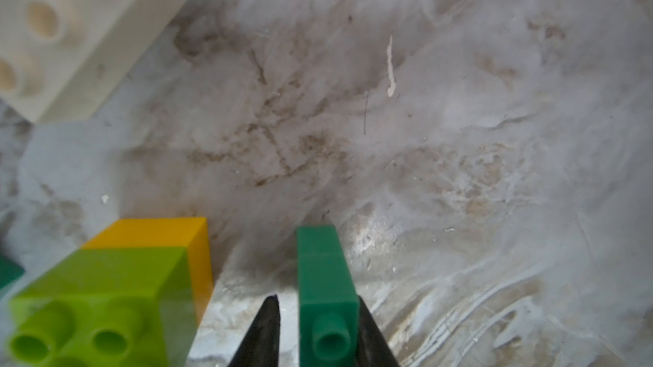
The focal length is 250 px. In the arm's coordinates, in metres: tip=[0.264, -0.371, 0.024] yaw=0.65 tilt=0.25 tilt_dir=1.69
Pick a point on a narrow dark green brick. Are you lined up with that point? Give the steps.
Narrow dark green brick: pixel (327, 291)
Spot straight below the gripper: (312, 287)
Offset right in the image ≈ 0.001 m
Offset up in the image ≈ 0.027 m
Image right, in the arm's axes = (cos(yaw), sin(yaw)) = (cos(0.65), sin(0.65)) = (0.796, 0.605)
Image up, in the arm's axes = (-sin(yaw), cos(yaw)) = (-0.605, 0.796)
Move = offset right * image right + offset up * image up = 0.001 * (0.796, 0.605) + 0.027 * (-0.605, 0.796) = (-0.016, 0.022) m
New position = tip + move = (0.264, -0.371) + (-0.016, 0.022) = (0.248, -0.349) m
Distance to move = sqrt((-0.016)^2 + 0.022^2) = 0.027 m
Lined up (within 0.02 m)? 0.027 >= 0.02, so no
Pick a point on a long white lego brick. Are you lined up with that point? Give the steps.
Long white lego brick: pixel (70, 3)
Spot straight below the gripper: (312, 287)
Offset right in the image ≈ -0.058 m
Offset up in the image ≈ 0.093 m
Image right, in the arm's axes = (cos(yaw), sin(yaw)) = (cos(0.65), sin(0.65)) = (0.796, 0.605)
Image up, in the arm's axes = (-sin(yaw), cos(yaw)) = (-0.605, 0.796)
Move = offset right * image right + offset up * image up = -0.058 * (0.796, 0.605) + 0.093 * (-0.605, 0.796) = (-0.102, 0.039) m
New position = tip + move = (0.264, -0.371) + (-0.102, 0.039) = (0.162, -0.332) m
Distance to move = sqrt((-0.102)^2 + 0.039^2) = 0.109 m
Lined up (within 0.02 m)? 0.109 >= 0.02, so no
